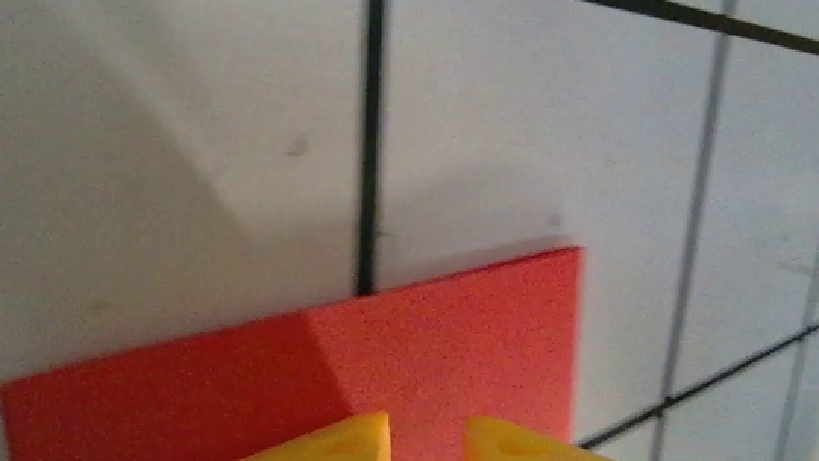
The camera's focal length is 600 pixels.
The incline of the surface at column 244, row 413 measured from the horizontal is 1°.
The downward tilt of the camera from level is 50°.
